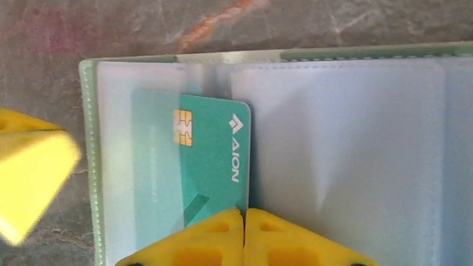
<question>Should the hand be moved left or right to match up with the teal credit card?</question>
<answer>left</answer>
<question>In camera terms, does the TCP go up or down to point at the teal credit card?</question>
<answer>up</answer>
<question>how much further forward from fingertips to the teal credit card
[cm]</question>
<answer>1.9 cm</answer>
